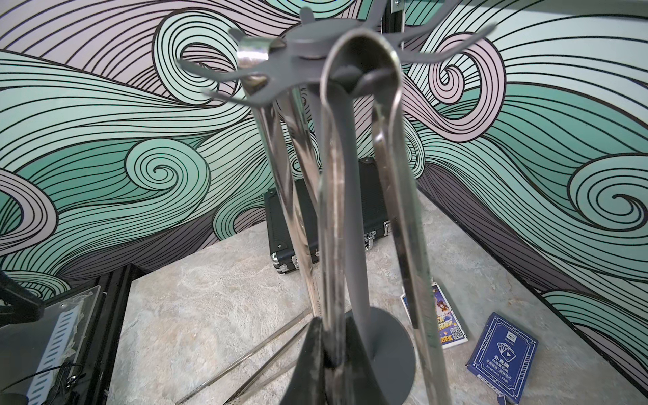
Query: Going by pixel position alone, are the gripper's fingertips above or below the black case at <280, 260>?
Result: In the image, the gripper's fingertips are below the black case at <280, 260>.
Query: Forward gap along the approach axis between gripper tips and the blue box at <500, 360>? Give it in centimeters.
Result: 13.7 cm forward.
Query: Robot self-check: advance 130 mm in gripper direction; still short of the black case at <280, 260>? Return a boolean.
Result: True
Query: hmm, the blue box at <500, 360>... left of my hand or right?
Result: Pretty sure it's right.
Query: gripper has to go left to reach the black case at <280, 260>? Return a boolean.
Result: True
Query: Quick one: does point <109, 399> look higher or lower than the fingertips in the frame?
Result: In the frame, point <109, 399> appears lower than the fingertips.
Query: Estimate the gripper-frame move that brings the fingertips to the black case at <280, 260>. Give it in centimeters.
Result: The gripper should go 10.1 cm left, 21.4 cm down and 29.1 cm forward.
